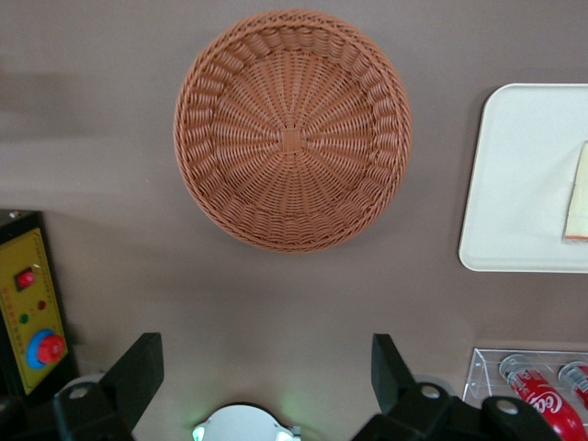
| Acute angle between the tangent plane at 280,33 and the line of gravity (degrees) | 24 |
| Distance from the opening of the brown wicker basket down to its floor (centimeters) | 5.0 |
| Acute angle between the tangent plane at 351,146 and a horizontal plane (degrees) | 4 |
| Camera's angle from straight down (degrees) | 19 |
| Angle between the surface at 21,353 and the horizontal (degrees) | 90 |
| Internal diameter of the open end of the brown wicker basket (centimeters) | 27.4 |
